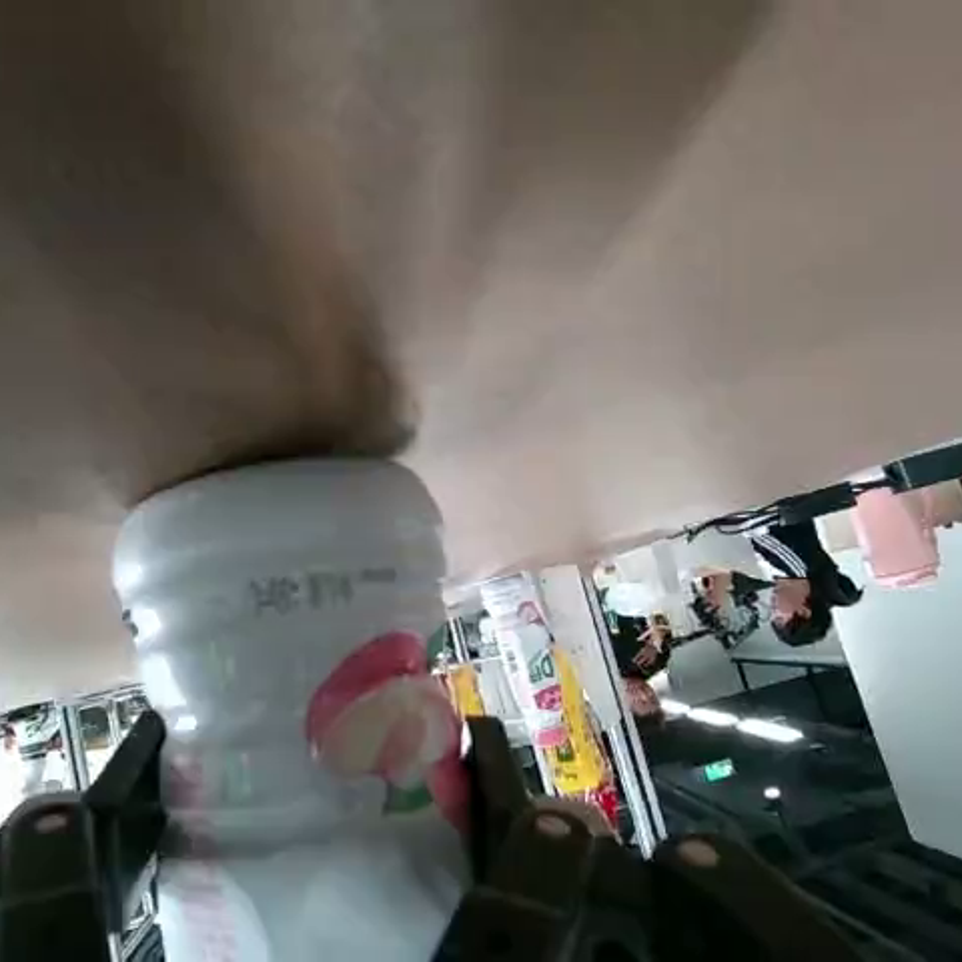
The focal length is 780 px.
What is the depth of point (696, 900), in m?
0.090
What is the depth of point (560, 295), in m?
0.093
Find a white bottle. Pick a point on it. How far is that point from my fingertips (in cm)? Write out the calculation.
Where the fingertips would meet: pixel (325, 744), depth ≈ 15.6 cm
White bottle: pixel (275, 586), depth ≈ 11.2 cm
Ahead = object depth - fingertip depth = 11.2 - 15.6 = -4.4 cm
Right of the fingertips ≈ -0.5 cm
Down from the fingertips ≈ -3.7 cm
Distance = sqrt(ahead^2 + right^2 + down^2) = sqrt((-4.4)^2 + (-0.5)^2 + (-3.7)^2) = 5.8 cm
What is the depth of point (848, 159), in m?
0.076
